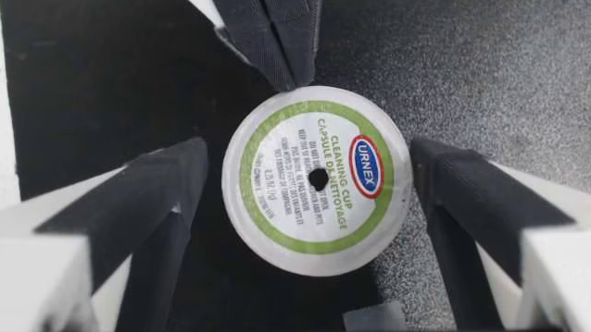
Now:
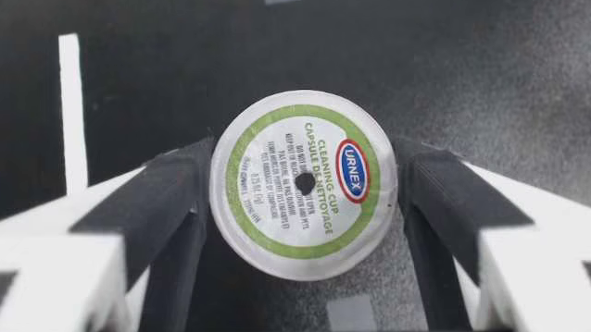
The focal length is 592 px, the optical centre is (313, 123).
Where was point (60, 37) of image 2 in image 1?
out of view
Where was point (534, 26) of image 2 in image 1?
out of view
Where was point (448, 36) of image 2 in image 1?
out of view
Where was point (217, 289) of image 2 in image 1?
[203, 325]
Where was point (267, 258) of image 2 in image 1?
moved
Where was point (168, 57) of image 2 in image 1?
[122, 0]
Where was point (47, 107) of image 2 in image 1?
out of view
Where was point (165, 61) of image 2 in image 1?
[119, 6]
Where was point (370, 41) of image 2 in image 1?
out of view
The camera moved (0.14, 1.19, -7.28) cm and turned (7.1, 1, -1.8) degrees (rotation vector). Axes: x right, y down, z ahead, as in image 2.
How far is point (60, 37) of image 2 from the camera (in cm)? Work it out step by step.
Same point in image 1: out of view, so can't triangulate
Depth ≈ 26.6 cm
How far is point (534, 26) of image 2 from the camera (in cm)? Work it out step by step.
Same point in image 1: out of view, so can't triangulate
Depth ≈ 27.8 cm
